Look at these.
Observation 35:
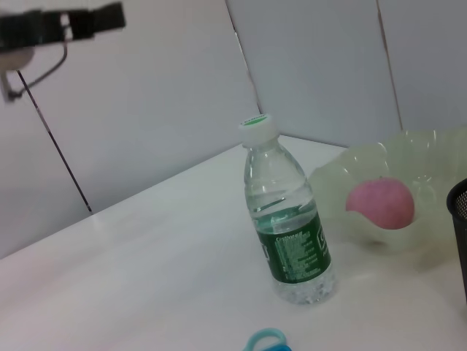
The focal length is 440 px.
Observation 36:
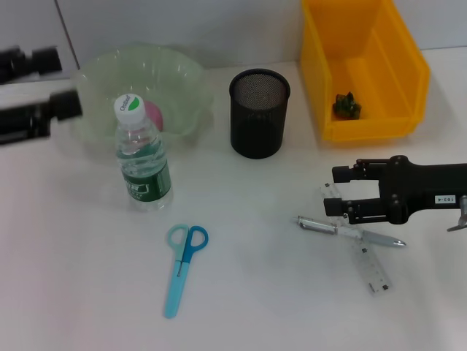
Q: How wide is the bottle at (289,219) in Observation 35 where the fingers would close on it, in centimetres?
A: 5.8 cm
